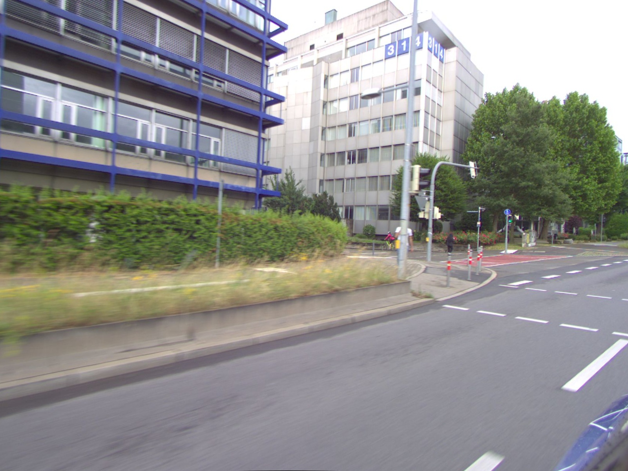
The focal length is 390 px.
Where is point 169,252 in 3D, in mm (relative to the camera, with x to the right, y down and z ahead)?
(-4345, 484, 11450)

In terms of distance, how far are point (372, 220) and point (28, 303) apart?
42920 millimetres

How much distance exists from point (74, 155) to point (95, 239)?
6093 millimetres

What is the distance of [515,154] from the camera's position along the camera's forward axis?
35.6m

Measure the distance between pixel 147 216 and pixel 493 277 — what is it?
1092 cm

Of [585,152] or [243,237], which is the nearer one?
[243,237]

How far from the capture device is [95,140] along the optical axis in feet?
48.8

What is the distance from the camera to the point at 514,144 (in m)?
36.4

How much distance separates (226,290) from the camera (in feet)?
20.2

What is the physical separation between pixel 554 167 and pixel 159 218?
37.7m

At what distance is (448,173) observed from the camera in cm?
3611

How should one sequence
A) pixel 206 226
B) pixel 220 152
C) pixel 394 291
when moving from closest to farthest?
1. pixel 394 291
2. pixel 206 226
3. pixel 220 152

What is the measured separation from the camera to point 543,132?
3590cm

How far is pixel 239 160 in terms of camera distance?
61.9 feet

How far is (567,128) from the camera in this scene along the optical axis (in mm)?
42529

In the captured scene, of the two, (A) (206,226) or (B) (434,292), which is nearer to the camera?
(B) (434,292)

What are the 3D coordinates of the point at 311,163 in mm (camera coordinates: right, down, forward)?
(-323, -9138, 51048)

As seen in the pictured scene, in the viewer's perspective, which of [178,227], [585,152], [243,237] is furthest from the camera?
[585,152]

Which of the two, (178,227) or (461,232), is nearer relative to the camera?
(178,227)

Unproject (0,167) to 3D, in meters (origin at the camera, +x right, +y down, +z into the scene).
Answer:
(-10.59, -2.23, 12.53)

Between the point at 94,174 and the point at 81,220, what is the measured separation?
19.9 ft

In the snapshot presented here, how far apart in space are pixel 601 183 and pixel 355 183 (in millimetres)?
25180

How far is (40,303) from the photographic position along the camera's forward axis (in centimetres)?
464
